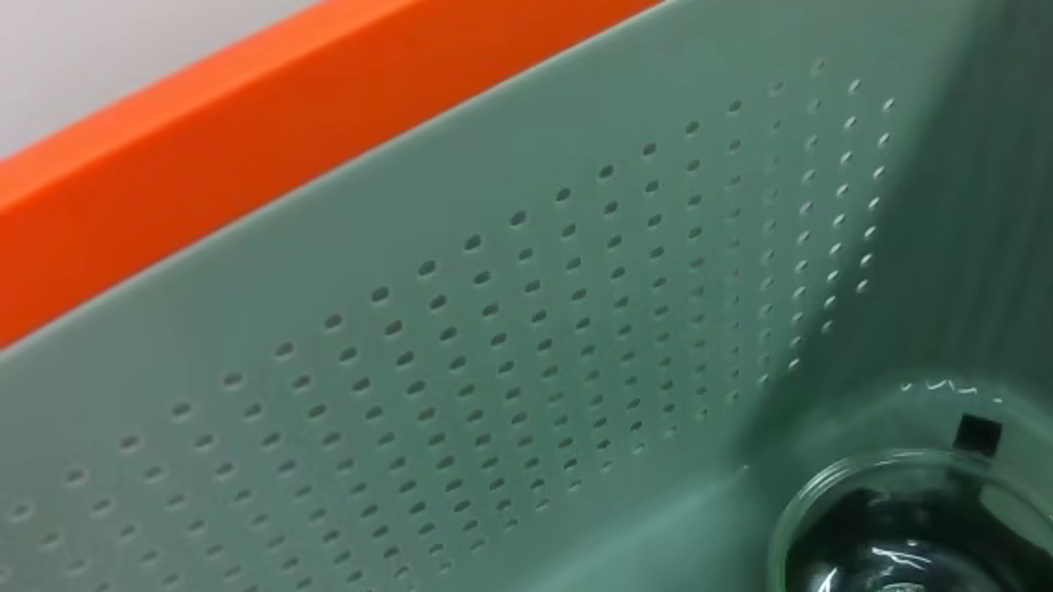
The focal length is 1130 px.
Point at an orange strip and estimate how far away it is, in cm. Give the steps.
Position in the image: (279, 116)
Endpoints: (310, 7), (381, 142)
Apparent size = sqrt((381 - 310)**2 + (142 - 7)**2) = 153 px
Physical size ~ 2.3 cm
Depth = focal length * physical size / apparent size = 1130 * 2.3 / 153 = 17.0 cm
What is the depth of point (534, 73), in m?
0.19
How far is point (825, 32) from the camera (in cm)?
22.8
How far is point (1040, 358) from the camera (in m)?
0.32
